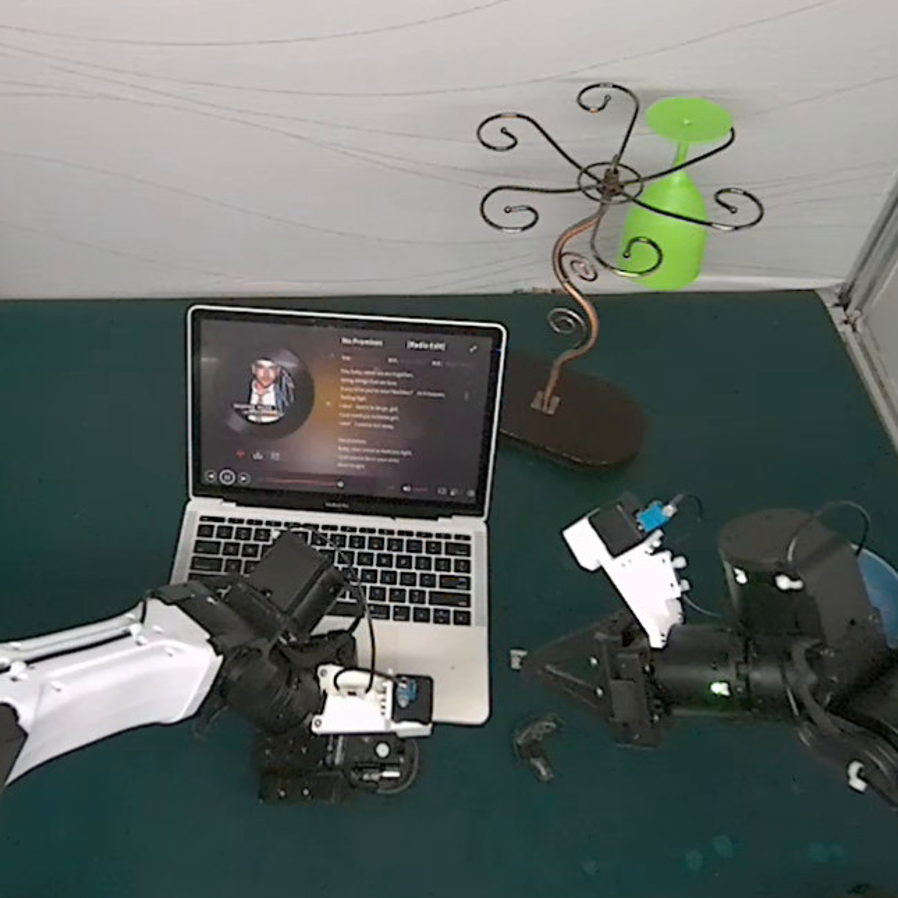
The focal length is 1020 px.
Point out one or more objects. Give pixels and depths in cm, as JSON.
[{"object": "black mouse battery cover", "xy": [531, 737], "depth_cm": 89.5}, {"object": "green plastic goblet", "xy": [670, 217], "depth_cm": 85.8}, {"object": "brown copper cup holder stand", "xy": [599, 201], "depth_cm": 88.4}]
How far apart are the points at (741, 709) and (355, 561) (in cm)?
44.8
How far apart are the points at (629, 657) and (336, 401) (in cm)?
44.7
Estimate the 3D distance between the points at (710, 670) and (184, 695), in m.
0.319
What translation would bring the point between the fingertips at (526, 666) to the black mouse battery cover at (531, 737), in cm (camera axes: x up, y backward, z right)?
-11.1, -18.1, 3.7
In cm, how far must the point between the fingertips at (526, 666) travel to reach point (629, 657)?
11.0
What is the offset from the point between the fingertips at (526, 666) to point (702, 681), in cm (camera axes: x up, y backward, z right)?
1.6, 9.4, 9.0
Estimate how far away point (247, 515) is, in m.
1.032
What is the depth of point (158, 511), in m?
1.035
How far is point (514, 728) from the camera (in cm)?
89.5
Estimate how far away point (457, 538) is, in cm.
101.7
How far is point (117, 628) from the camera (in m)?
0.593
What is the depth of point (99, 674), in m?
0.550
